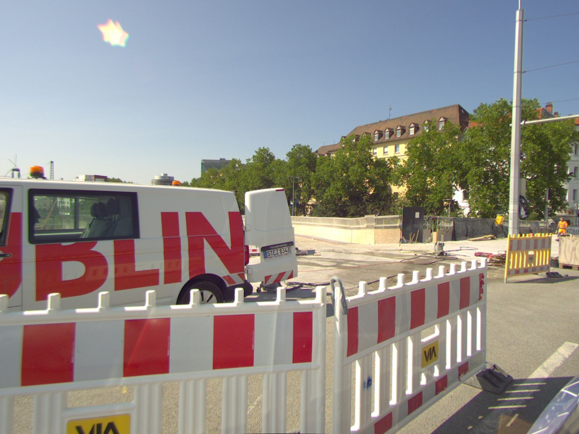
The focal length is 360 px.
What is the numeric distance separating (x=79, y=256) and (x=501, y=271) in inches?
430

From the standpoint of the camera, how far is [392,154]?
79.3 meters

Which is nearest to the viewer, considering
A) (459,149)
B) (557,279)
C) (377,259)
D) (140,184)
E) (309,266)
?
(140,184)

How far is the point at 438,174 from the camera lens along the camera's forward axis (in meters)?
50.4

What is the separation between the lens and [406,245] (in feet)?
60.9

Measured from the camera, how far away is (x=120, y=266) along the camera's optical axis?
4254mm

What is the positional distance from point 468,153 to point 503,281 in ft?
143

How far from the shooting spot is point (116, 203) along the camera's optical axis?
14.6 feet

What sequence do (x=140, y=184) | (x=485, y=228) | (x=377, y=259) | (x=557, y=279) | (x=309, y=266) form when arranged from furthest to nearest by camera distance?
(x=485, y=228)
(x=377, y=259)
(x=309, y=266)
(x=557, y=279)
(x=140, y=184)

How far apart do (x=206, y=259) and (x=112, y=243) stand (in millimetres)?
1264

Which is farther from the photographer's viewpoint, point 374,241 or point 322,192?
point 322,192

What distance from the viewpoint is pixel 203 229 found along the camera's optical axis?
506 centimetres

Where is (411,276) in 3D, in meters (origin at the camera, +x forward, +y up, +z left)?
(9.60, -1.53, -3.25)

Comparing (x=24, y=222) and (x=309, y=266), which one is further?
(x=309, y=266)

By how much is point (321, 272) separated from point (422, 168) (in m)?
46.2

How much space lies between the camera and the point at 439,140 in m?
51.8

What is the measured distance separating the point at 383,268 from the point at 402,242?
35.1 ft

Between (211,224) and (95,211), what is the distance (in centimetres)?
154

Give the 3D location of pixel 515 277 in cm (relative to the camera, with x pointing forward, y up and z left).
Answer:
(909, -145, -564)

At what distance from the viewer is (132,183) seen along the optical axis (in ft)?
16.1

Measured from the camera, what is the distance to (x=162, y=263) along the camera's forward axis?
460 cm

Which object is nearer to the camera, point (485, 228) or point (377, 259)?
point (377, 259)

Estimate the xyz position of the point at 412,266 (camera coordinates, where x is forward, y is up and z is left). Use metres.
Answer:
(11.32, -1.47, -3.85)
